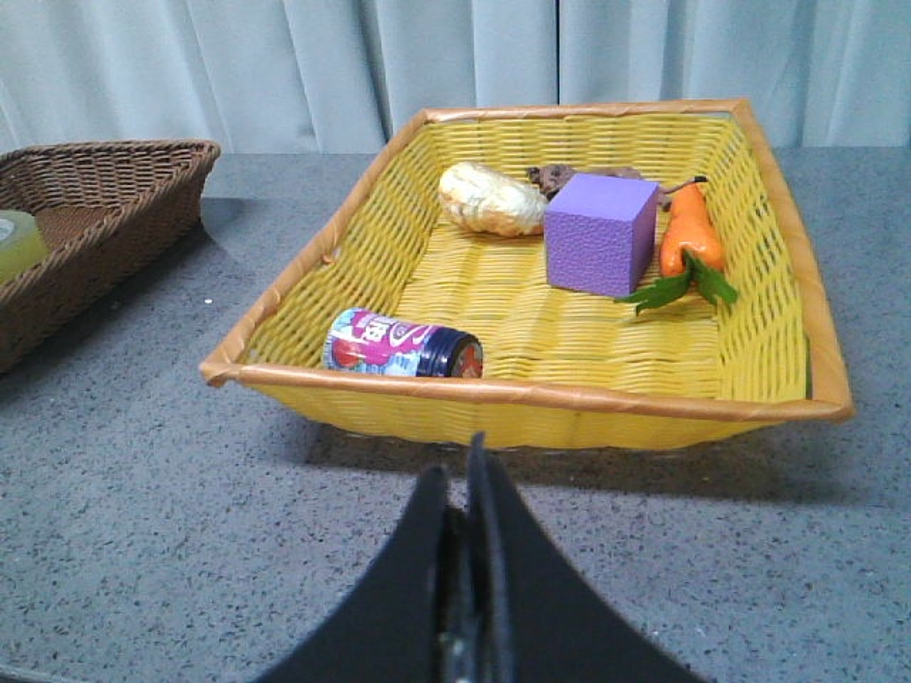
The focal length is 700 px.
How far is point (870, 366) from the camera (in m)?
0.40
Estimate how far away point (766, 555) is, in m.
0.30
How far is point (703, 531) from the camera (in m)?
0.31
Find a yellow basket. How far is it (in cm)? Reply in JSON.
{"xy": [584, 373], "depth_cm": 40.6}
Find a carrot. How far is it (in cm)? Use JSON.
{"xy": [691, 234], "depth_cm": 45.4}
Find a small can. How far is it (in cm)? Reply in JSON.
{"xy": [367, 342], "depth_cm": 37.1}
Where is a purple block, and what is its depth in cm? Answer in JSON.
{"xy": [599, 221], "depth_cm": 44.4}
